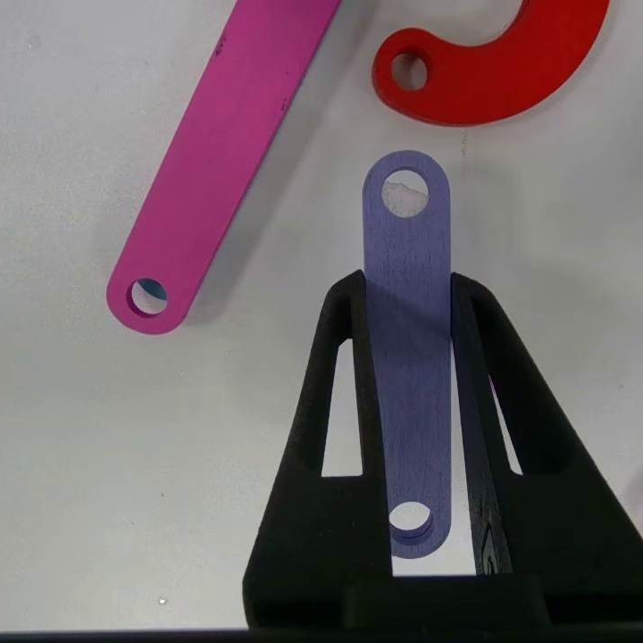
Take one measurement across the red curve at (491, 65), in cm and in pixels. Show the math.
Real size ≈ 5.4 cm
Endpoints: (376, 93), (595, 40)
Size in pixels = √((595 − 376)² + (93 − 40)²) = 225 px
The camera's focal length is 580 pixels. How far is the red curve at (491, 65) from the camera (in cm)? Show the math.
Depth = focal length × real size / size in pixels = 580 × 5.4 / 225 = 13.9 cm
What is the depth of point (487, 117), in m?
0.139
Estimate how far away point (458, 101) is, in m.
0.138
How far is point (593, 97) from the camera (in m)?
0.147
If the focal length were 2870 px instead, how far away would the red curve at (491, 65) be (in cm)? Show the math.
Depth = focal length × real size / size in pixels = 2870 × 5.4 / 225 = 68.9 cm
